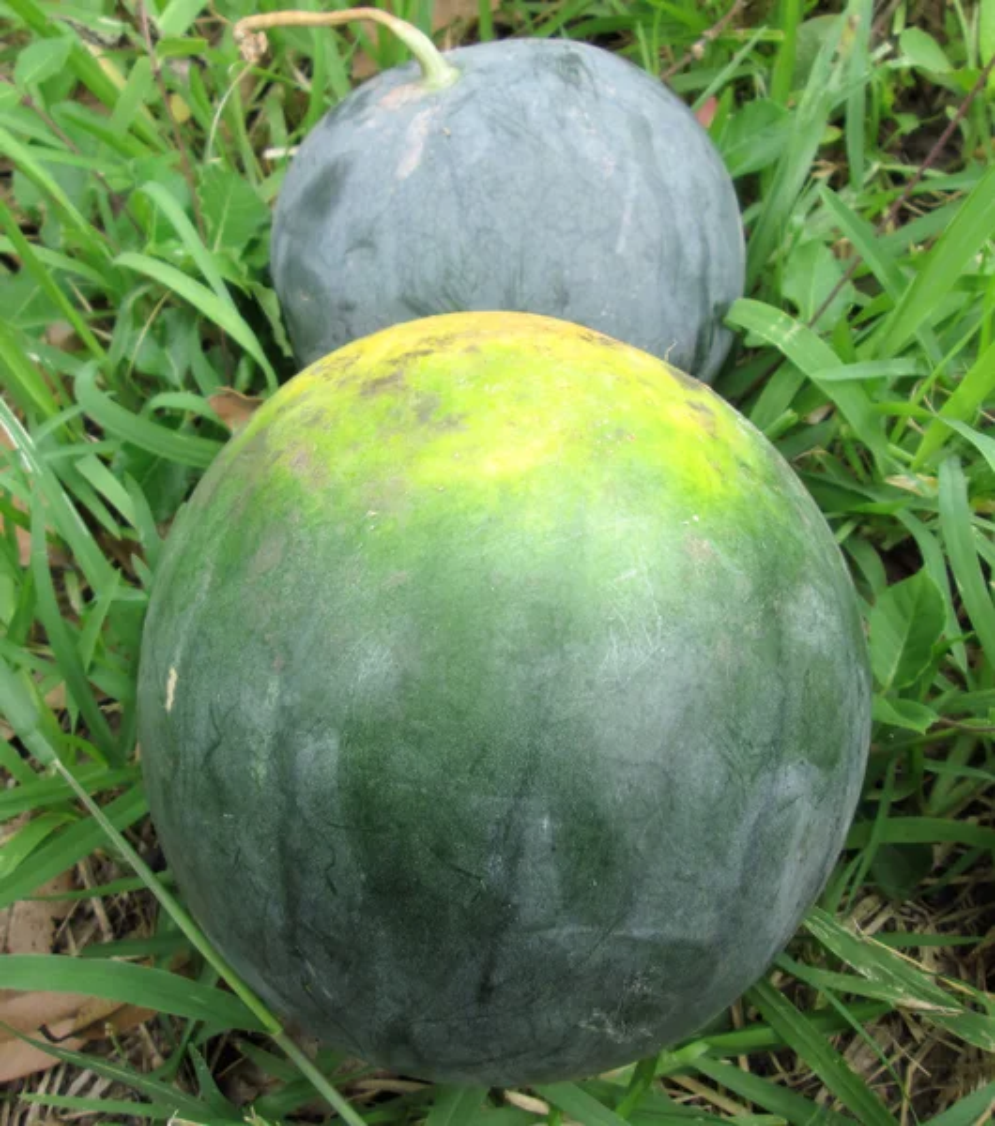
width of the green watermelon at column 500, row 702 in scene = 0.228 metres
